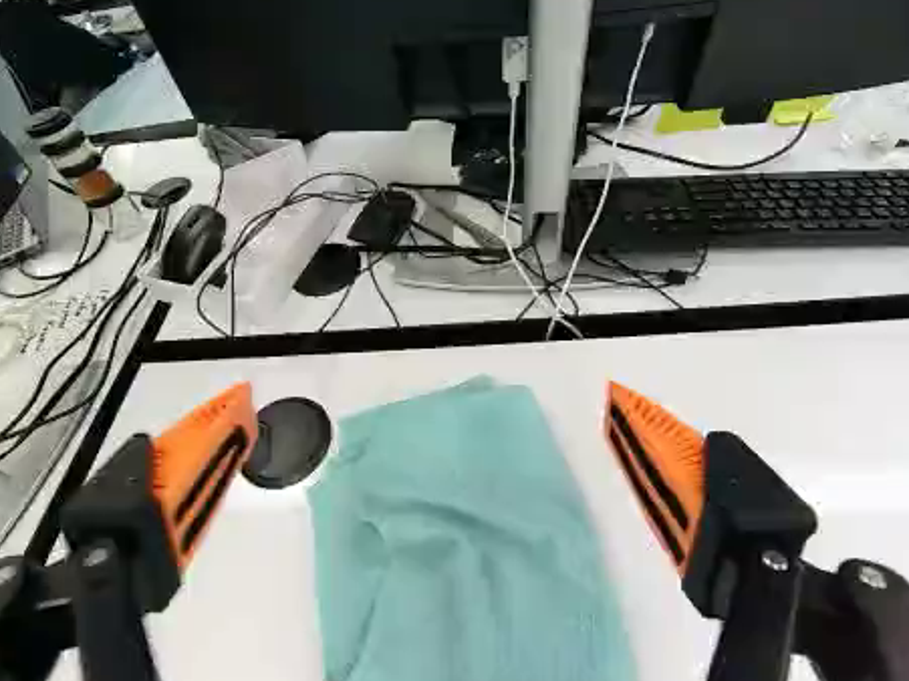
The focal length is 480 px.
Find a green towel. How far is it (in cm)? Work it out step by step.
Position in the image: (468, 609)
Endpoints: (320, 614), (594, 536)
Size in pixels = sqrt((594 - 320)^2 + (614 - 536)^2) = 285 px
Physical size: about 19.8 cm
Depth = focal length * physical size / size in pixels = 480 * 19.8 / 285 = 33.3 cm
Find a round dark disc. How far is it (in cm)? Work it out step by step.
Position in the image: (289, 452)
Endpoints: (277, 487), (302, 400)
Size in pixels = sqrt((302 - 277)^2 + (487 - 400)^2) = 91 px
Physical size: about 7.9 cm
Depth = focal length * physical size / size in pixels = 480 * 7.9 / 91 = 41.7 cm
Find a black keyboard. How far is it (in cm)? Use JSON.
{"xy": [893, 206], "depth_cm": 49.9}
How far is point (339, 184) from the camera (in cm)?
59.7
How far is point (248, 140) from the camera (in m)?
0.594
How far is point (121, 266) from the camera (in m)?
0.698
